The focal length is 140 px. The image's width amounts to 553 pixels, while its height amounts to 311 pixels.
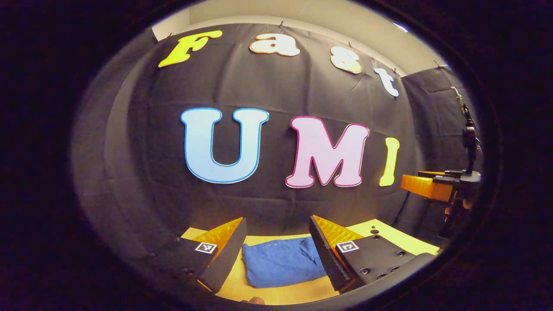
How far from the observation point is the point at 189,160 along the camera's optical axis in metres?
0.443

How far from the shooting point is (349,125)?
1.654 ft

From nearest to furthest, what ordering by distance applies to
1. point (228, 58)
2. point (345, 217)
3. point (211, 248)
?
point (211, 248) < point (228, 58) < point (345, 217)

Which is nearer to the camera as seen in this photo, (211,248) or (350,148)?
(211,248)

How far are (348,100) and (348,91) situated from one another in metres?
0.052

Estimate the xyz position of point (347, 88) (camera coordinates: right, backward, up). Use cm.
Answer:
(31.7, -47.3, 35.6)

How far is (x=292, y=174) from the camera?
52.5 centimetres

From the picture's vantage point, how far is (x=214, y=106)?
0.423 meters

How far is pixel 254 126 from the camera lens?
45.7 cm

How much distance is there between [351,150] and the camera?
525mm

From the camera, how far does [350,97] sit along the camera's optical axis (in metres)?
0.484

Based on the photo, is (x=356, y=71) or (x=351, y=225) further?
(x=351, y=225)

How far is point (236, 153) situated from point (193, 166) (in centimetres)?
17.6

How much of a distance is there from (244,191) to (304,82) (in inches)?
21.25

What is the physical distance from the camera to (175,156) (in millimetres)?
440

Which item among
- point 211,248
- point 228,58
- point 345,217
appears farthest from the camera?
point 345,217

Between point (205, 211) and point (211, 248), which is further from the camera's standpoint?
point (205, 211)

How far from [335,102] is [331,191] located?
1.427 ft

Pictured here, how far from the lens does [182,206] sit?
19.46 inches

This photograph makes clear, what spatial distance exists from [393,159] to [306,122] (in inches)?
23.42

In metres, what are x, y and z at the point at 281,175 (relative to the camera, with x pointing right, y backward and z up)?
(0.021, -0.522, -0.068)

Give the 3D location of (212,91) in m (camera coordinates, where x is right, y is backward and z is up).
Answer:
(-0.229, -0.409, 0.282)

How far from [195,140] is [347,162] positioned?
2.011ft
